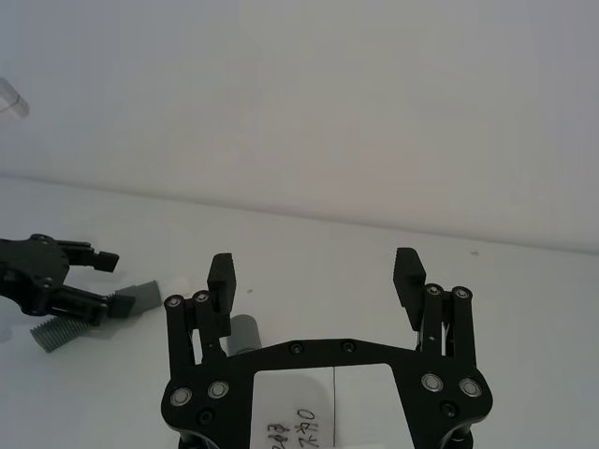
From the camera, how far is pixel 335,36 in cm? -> approx. 34.5 centimetres
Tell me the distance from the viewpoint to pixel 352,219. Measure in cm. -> approx. 46.6 centimetres
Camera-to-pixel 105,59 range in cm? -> approx. 40.6 centimetres
